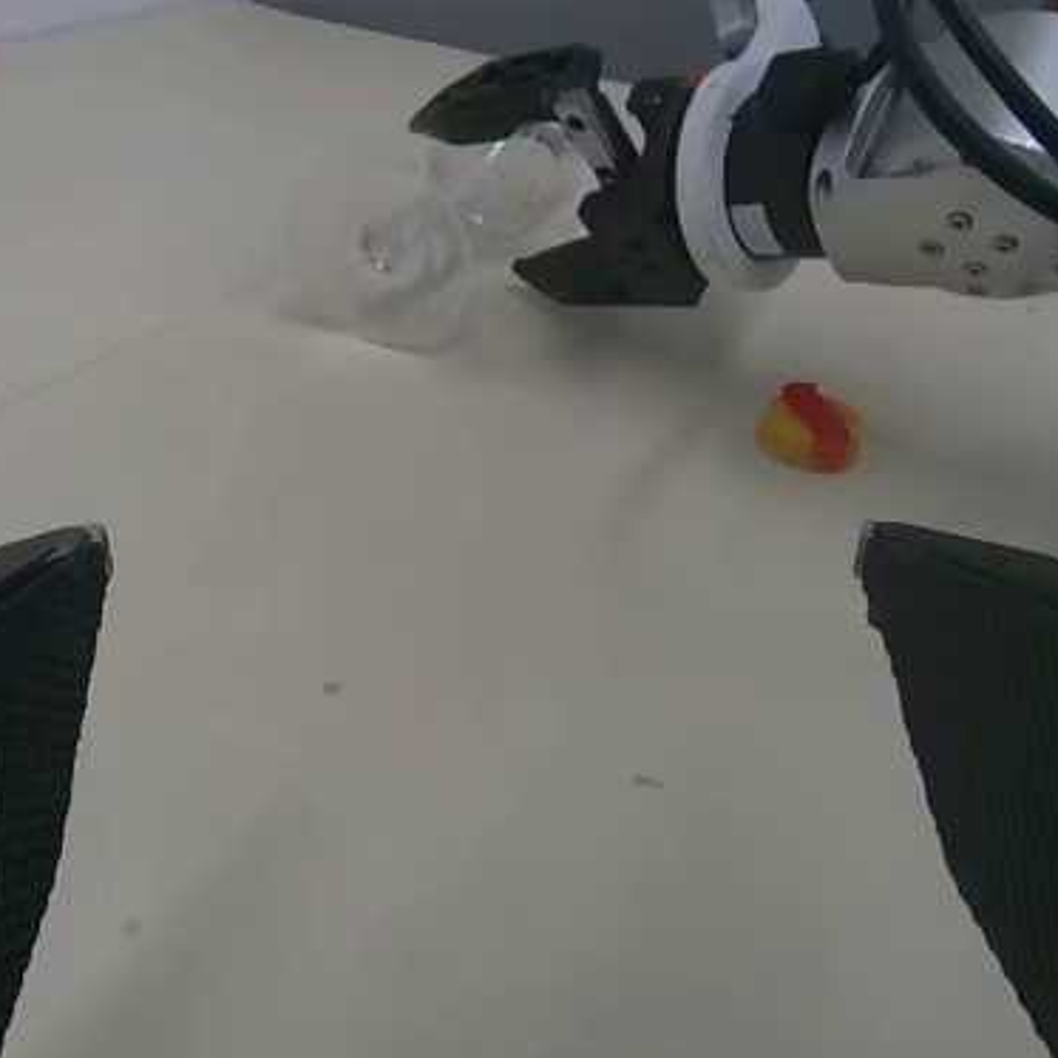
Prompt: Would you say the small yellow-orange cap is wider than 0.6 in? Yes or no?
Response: Yes.

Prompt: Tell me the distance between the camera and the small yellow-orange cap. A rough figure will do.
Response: 13 in.

